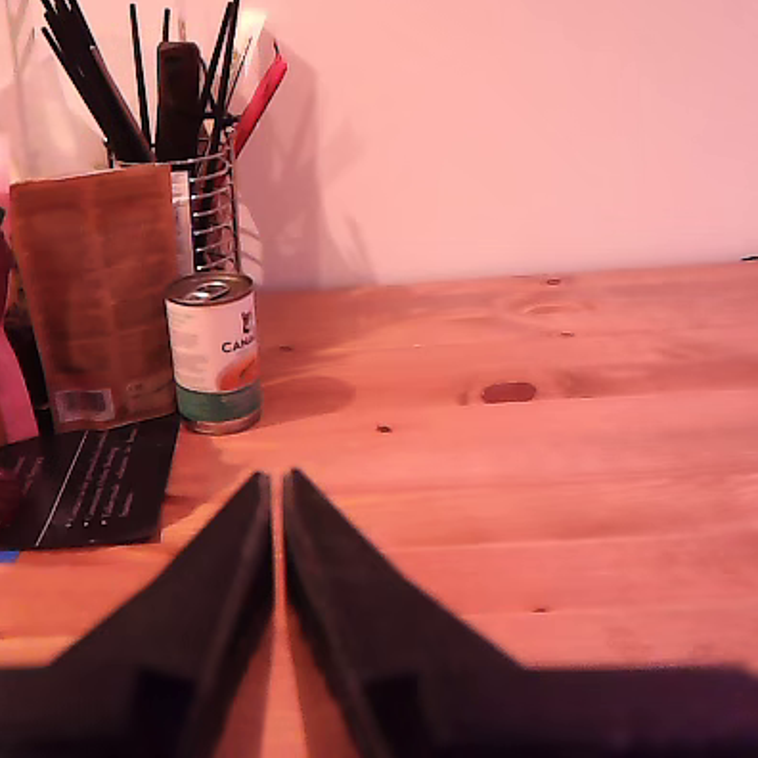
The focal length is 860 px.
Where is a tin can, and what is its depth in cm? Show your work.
Pixel: (209, 307)
Edges: (172, 356), (258, 350)
Apparent size = √((258 − 172)² + (356 − 350)²) = 86 px
True size ≈ 5.2 cm
Distance from the camera = focal length × true size / apparent size = 860 × 5.2 / 86 = 52.0 cm
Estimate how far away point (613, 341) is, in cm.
60.3
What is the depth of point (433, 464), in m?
0.489
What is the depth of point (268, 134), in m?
0.702
